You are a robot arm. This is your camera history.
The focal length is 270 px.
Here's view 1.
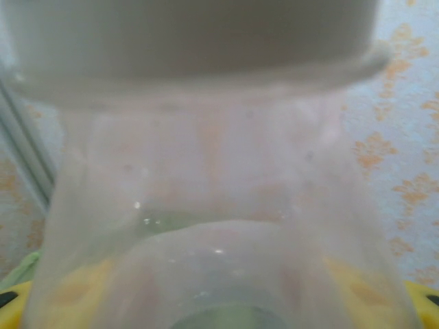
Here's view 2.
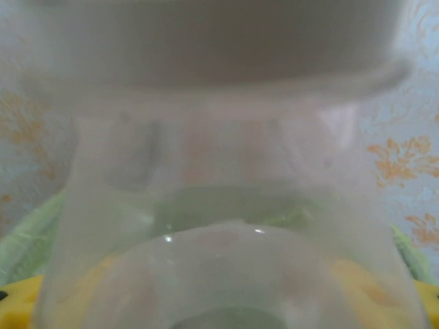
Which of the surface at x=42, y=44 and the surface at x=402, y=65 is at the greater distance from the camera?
the surface at x=42, y=44

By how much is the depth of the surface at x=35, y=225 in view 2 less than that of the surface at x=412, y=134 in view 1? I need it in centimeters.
15.9 centimeters

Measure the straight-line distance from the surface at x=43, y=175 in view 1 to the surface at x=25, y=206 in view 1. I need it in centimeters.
around 5.7 centimeters

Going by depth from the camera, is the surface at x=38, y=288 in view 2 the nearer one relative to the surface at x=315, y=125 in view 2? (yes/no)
yes

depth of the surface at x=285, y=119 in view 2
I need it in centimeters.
around 25.9 centimeters

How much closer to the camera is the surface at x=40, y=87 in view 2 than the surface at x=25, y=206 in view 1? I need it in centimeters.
18.8 centimeters

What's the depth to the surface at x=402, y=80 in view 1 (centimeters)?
around 29.6 centimeters

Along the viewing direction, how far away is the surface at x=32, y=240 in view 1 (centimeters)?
around 44.7 centimeters

